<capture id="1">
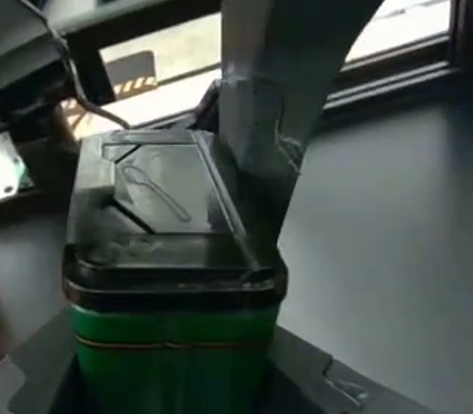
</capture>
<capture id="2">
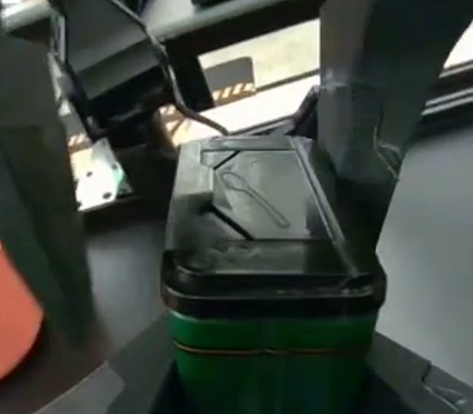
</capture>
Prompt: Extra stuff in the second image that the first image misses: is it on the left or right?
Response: left

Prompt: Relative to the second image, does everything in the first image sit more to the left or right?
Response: left

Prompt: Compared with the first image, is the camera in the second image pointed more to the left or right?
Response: left

